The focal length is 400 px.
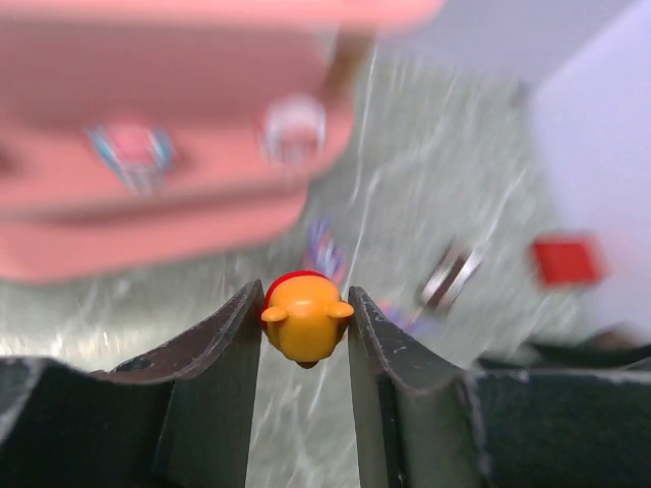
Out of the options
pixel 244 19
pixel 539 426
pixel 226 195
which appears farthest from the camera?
pixel 226 195

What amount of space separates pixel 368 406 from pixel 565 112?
881mm

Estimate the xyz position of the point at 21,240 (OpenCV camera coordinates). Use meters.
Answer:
(-0.312, -0.006, 0.407)

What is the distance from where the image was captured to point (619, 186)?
672mm

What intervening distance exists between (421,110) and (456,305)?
1.161ft

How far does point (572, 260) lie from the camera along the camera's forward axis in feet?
2.19

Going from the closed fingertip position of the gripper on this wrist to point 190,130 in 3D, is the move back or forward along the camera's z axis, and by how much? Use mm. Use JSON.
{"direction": "forward", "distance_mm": 177}

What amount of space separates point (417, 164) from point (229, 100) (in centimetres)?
39.4

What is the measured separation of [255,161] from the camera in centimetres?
33.7

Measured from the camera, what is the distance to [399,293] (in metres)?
0.56

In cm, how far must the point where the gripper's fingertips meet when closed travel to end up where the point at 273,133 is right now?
18.6

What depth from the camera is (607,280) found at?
0.69m

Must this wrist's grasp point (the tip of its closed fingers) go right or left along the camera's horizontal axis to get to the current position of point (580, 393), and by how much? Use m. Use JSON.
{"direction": "right", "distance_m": 0.027}

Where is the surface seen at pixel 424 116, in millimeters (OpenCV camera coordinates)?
(180, -232, 708)

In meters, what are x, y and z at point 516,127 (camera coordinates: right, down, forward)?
(0.381, -0.236, 0.784)

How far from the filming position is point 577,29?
2.309ft

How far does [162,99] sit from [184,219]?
17.3cm

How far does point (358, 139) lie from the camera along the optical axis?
0.64 meters

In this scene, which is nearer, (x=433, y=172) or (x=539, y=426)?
(x=539, y=426)

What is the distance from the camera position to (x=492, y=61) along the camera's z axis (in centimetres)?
77.2

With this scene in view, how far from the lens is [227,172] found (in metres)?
0.33

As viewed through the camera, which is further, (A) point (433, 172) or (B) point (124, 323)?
(A) point (433, 172)

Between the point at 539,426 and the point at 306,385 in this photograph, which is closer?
the point at 539,426

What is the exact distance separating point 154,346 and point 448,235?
448 mm

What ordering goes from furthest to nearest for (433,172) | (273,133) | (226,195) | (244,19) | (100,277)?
(433,172), (226,195), (100,277), (273,133), (244,19)

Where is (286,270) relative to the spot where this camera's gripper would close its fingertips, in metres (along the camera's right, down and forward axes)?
(-0.043, 0.014, 0.371)

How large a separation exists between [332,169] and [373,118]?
0.14m
